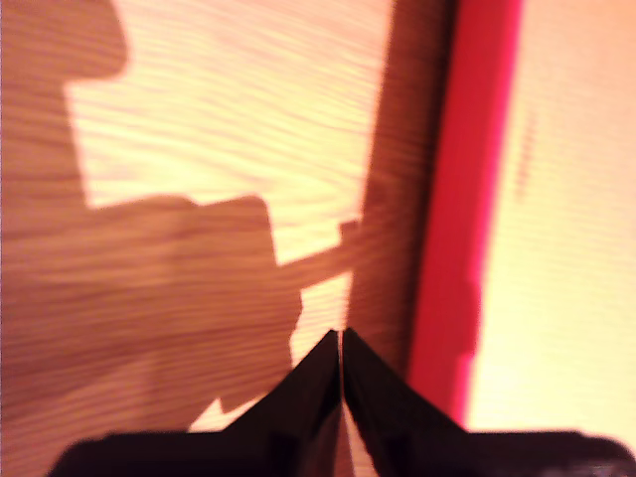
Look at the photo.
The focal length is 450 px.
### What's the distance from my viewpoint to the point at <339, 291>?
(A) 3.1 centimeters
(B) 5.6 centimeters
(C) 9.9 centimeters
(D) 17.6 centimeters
D

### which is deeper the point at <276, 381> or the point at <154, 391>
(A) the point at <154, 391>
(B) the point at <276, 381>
B

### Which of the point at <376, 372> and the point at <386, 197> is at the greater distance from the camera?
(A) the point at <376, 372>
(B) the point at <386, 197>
B

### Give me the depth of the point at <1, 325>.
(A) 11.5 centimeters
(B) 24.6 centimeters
A

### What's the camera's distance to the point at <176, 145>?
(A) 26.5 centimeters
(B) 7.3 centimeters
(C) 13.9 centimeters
C

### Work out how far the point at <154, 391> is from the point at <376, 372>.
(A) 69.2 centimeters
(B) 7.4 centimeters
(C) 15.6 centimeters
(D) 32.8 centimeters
B

